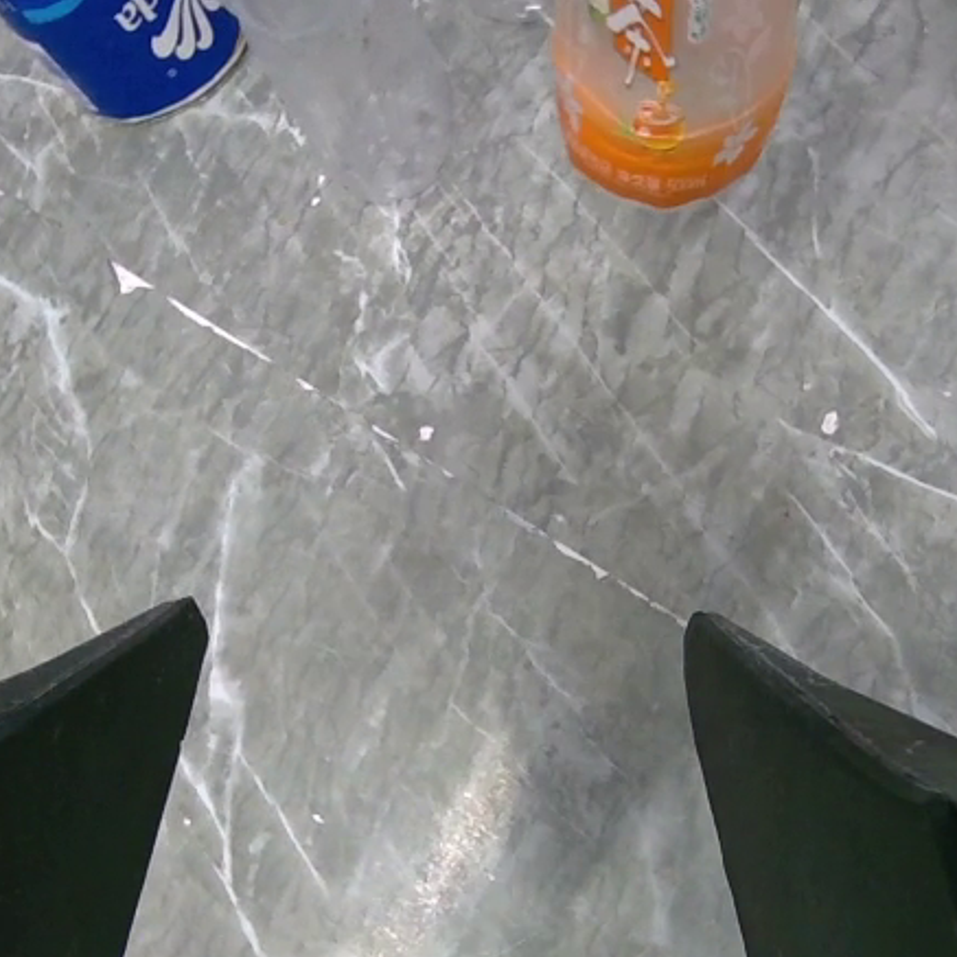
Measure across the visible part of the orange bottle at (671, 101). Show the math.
Actual size: about 6.2 cm
Opposite edges: (559, 101), (782, 101)
Size in pixels = 782 - 559 = 223 px
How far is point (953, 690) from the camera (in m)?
0.259
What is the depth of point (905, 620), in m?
0.268
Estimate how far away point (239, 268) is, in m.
0.363
